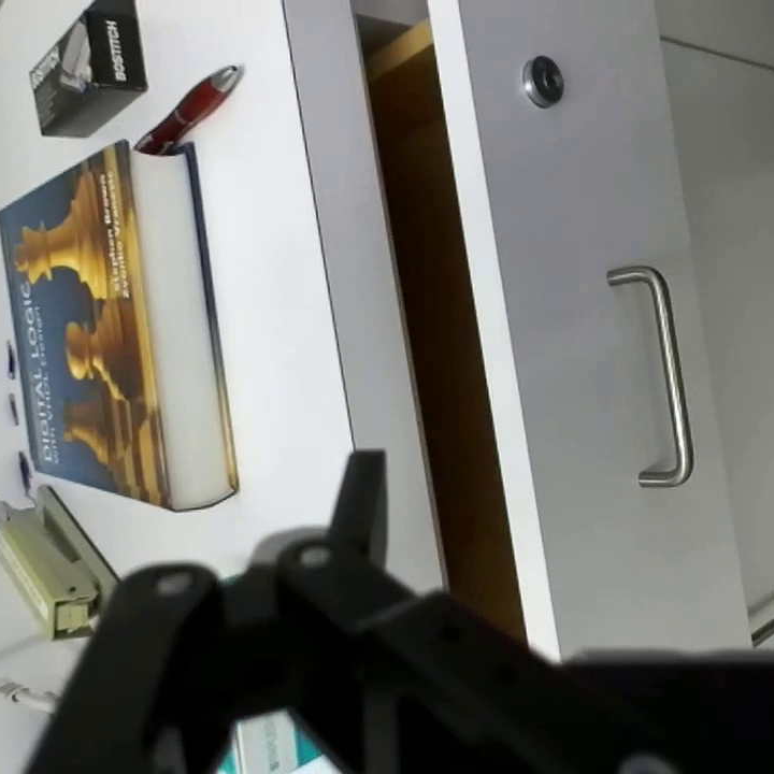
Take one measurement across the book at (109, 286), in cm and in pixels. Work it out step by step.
True span ≈ 18.8 cm
Edges: (91, 156), (139, 499)
Span in pixels = √((139 - 91)² + (499 - 156)²) = 346 px
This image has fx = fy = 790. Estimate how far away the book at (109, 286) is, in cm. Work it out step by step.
Depth = focal length × true span / span in pixels = 790 × 18.8 / 346 = 42.9 cm
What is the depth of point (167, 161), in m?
0.416
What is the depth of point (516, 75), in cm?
36.3
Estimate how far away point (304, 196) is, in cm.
35.3
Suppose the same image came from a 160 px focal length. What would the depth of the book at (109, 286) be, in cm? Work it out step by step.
Depth = focal length × true span / span in pixels = 160 × 18.8 / 346 = 8.7 cm
